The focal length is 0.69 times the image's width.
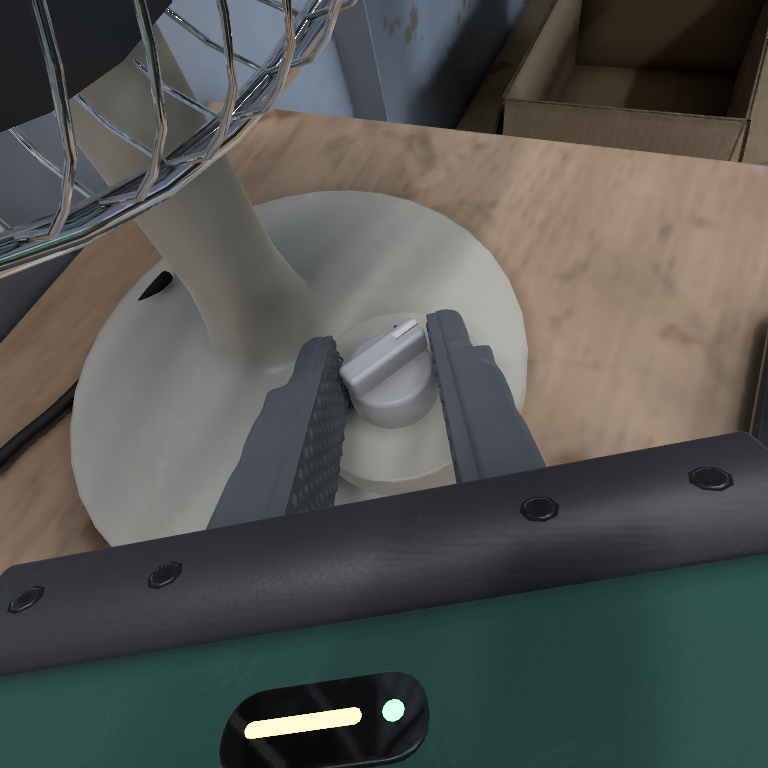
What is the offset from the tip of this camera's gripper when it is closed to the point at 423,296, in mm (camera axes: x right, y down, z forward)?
(16, -27, 40)

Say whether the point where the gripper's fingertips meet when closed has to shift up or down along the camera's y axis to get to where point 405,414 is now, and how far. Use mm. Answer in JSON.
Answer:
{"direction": "down", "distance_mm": 20}

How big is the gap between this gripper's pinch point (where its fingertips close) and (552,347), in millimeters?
85

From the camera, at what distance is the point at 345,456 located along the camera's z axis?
18.4 centimetres

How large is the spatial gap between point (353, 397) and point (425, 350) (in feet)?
0.095

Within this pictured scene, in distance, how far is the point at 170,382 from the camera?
0.221 meters

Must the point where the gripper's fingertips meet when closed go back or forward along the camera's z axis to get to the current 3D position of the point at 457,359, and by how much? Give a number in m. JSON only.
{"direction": "back", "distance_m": 0.047}

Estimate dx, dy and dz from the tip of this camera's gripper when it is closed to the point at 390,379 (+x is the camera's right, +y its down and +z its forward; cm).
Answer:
(0.1, 0.8, -0.8)

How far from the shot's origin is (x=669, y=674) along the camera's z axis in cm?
4.5

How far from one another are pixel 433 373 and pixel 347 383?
30mm

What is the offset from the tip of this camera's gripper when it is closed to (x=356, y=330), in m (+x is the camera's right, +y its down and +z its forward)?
(-0.012, -0.011, 0.024)

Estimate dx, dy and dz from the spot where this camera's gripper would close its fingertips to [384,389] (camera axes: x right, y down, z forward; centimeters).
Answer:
(-0.1, 1.2, -1.0)

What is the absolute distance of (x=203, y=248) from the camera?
0.162 m

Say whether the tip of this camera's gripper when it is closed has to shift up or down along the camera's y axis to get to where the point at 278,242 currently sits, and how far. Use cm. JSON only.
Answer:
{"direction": "up", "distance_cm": 5.7}

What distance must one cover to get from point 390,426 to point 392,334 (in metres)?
0.033

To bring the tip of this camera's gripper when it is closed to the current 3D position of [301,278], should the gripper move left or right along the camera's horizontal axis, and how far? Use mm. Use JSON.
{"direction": "left", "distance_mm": 35}

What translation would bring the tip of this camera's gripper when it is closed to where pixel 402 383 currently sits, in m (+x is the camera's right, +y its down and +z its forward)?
(0.005, 0.010, -0.010)

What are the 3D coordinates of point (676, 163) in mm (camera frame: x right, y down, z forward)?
(147, -111, 270)

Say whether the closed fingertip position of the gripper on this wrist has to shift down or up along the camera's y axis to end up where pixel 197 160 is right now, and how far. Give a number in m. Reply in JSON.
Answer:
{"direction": "up", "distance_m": 0.033}

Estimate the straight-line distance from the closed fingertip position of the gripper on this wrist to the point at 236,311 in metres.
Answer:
0.054
